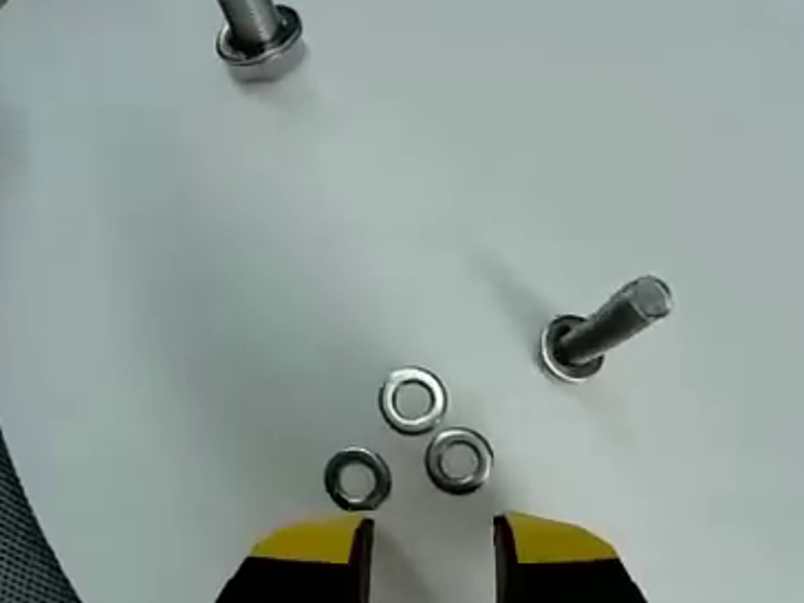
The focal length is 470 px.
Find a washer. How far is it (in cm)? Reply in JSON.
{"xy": [406, 377], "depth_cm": 13.7}
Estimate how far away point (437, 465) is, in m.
0.130
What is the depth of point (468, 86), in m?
0.163
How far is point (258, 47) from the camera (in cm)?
15.4
